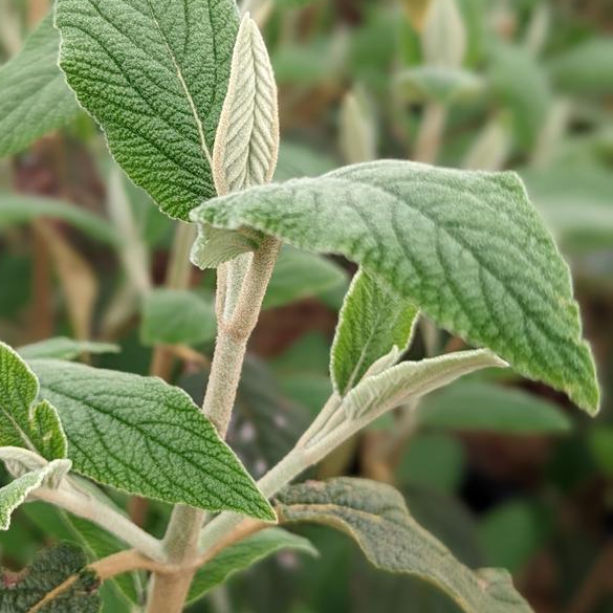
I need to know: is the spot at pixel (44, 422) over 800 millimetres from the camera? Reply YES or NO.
NO.
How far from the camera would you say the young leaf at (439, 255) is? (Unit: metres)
0.339 metres, roughly.
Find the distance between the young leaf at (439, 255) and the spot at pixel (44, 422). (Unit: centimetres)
I'd say 10.1 centimetres.
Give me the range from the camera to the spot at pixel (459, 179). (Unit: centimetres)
About 35.6 centimetres.
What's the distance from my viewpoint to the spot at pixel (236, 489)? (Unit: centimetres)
37.8 centimetres, roughly.
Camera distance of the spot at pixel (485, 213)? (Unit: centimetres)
About 34.9 centimetres from the camera.
